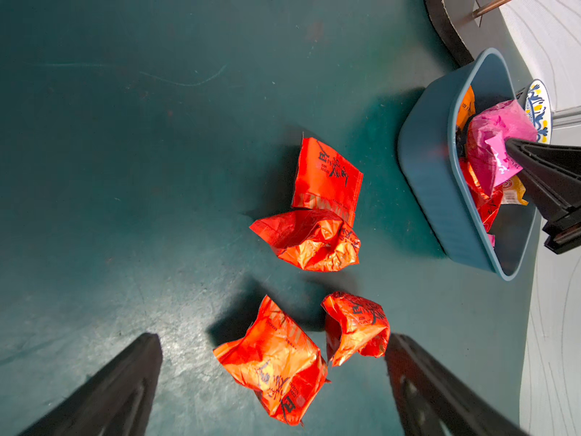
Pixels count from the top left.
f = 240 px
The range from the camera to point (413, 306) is 32.2 cm.
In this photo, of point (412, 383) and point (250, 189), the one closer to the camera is point (412, 383).
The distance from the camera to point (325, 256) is 18.1 cm.
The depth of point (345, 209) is 23.2 cm.
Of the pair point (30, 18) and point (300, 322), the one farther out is point (300, 322).
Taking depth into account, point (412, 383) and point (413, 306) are 27.1 cm apart.
